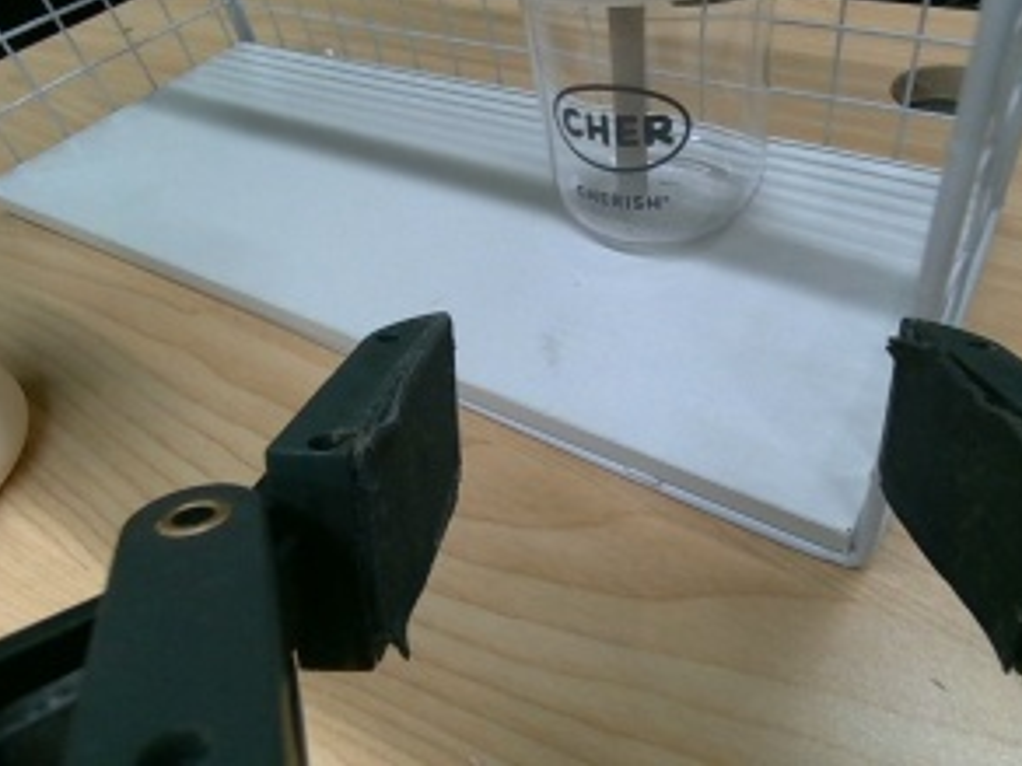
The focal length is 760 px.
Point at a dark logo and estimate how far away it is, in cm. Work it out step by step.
Pixel: (621, 124)
Endpoints: (558, 127), (691, 127)
Apparent size = 691 - 558 = 133 px
Physical size ≈ 3.9 cm
Depth = focal length * physical size / apparent size = 760 * 3.9 / 133 = 22.3 cm
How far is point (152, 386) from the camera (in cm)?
25.7
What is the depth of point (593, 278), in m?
0.245
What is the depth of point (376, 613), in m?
0.073
